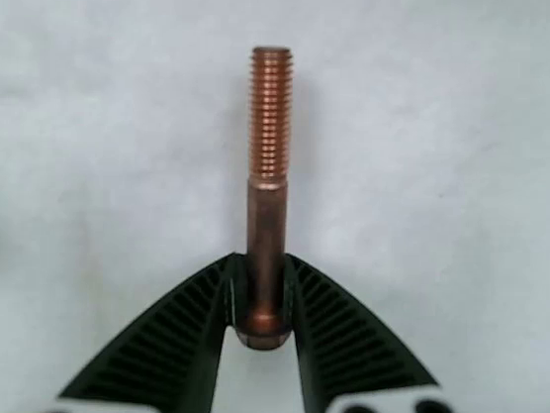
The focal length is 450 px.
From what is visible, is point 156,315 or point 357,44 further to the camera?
point 357,44

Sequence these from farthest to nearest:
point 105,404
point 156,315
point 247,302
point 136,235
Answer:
point 136,235 > point 247,302 > point 156,315 > point 105,404

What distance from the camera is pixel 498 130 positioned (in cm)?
14.5

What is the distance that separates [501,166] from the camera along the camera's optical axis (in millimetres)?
150

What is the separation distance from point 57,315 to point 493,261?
0.162 m

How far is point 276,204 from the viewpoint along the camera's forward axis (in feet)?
0.391

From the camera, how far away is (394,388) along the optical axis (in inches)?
3.12

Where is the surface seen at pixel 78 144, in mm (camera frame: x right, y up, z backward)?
(-65, 20, -147)

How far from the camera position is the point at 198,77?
0.140m

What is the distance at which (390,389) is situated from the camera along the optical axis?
79 millimetres

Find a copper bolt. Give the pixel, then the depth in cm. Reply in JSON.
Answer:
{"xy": [268, 179], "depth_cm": 11.6}

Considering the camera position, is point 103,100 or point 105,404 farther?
point 103,100

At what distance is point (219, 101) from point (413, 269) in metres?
0.092

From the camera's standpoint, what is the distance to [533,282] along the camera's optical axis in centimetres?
16.7

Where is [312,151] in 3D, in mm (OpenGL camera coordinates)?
(12, 18, -148)

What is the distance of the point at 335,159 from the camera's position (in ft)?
0.488

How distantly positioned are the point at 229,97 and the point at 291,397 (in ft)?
0.390

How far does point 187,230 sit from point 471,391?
0.439 ft
